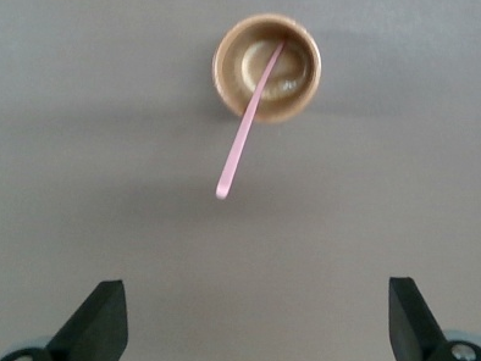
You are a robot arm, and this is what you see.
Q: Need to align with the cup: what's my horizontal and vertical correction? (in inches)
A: left by 1.0, up by 3.0
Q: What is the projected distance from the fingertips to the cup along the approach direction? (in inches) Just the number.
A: 12.6
